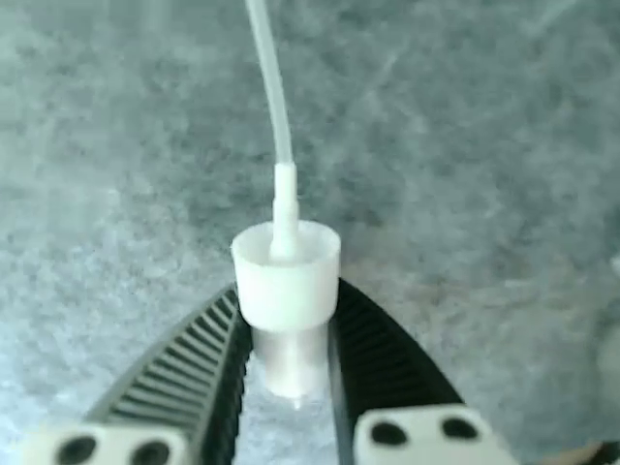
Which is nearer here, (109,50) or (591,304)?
(109,50)

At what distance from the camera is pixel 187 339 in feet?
0.33

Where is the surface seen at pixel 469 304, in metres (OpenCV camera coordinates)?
(0.049, 0.021, 0.135)

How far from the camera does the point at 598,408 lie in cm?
16.9

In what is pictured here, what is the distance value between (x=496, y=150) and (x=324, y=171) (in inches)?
1.69

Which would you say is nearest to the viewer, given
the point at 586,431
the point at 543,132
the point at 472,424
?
the point at 472,424

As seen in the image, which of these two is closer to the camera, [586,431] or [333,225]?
[333,225]

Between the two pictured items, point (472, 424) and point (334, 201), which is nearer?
point (472, 424)

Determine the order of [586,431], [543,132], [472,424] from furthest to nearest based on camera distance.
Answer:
[586,431]
[543,132]
[472,424]

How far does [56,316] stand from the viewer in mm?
122

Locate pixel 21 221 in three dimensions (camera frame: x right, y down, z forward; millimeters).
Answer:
(-70, -3, 106)

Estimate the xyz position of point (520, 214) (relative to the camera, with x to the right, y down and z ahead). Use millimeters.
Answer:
(57, -6, 119)

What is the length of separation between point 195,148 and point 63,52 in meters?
0.03

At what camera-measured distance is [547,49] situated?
0.10 m

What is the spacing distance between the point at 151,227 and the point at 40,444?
0.05m

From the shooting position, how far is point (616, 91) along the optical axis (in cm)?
10.3

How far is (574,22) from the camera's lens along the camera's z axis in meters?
0.09

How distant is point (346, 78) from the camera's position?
0.315 ft

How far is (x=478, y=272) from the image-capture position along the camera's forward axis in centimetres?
12.8

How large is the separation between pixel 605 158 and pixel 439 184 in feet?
0.14

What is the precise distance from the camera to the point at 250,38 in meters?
0.09

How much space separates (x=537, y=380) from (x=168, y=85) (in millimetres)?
152
